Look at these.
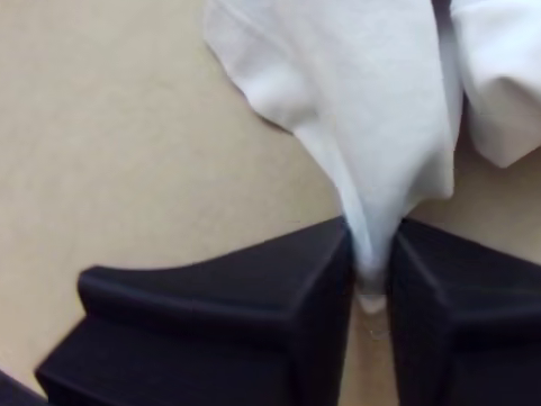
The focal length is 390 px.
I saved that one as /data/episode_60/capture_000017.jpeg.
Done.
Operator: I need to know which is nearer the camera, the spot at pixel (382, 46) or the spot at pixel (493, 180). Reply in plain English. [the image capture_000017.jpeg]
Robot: Looking at the spot at pixel (382, 46) and the spot at pixel (493, 180), the camera sits closer to the spot at pixel (382, 46).
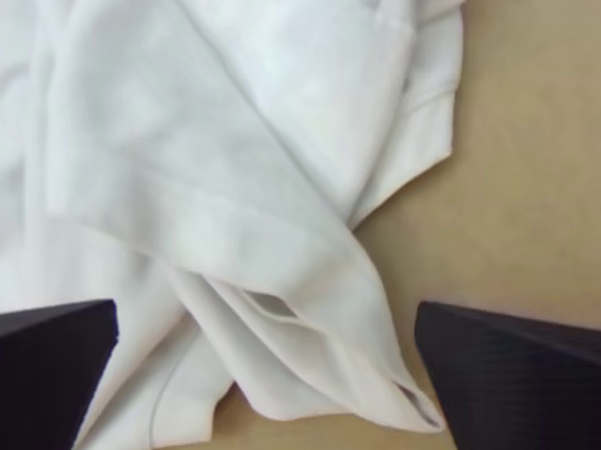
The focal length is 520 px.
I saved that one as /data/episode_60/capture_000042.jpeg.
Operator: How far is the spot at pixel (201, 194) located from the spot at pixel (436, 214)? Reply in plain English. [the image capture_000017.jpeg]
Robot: Measured in 3D, the distance from the spot at pixel (201, 194) to the spot at pixel (436, 214) is 77 millimetres.
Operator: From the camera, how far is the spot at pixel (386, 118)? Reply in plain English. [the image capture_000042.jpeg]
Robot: The distance between the camera and the spot at pixel (386, 118) comes out to 177 millimetres.
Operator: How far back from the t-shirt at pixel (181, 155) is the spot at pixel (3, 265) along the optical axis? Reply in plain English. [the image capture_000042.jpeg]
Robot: Taking the t-shirt at pixel (181, 155) as the reference, the spot at pixel (3, 265) is farther away by 39 millimetres.
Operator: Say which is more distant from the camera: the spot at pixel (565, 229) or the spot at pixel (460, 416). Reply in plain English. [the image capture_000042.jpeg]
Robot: Between the spot at pixel (565, 229) and the spot at pixel (460, 416), the one lying at greater depth is the spot at pixel (565, 229).
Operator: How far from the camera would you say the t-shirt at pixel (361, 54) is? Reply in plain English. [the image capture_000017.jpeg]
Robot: The t-shirt at pixel (361, 54) sits 80 millimetres from the camera.
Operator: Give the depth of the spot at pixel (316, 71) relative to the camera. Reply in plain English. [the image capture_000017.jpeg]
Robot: The photo places the spot at pixel (316, 71) at a depth of 91 millimetres.
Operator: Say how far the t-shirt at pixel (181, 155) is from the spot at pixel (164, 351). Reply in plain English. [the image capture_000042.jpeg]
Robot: In the real scene, the t-shirt at pixel (181, 155) and the spot at pixel (164, 351) are separated by 76 millimetres, point to point.
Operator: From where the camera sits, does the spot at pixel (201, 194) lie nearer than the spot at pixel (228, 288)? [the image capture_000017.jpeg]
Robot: nope
